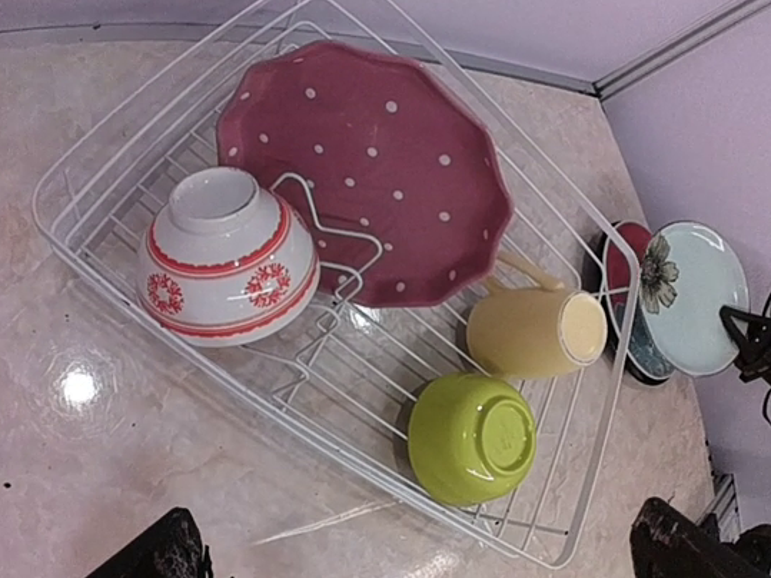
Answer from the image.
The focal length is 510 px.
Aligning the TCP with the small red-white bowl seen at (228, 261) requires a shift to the left.
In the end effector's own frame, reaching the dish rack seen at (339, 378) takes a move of 5.3 centimetres to the left, 14.4 centimetres down and 25.1 centimetres forward.
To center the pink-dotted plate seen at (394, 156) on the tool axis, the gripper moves 0.9 centimetres to the left and 2.8 centimetres up.
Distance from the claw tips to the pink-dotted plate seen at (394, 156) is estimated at 23.7 centimetres.
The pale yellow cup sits 29.3 centimetres from the gripper's fingertips.
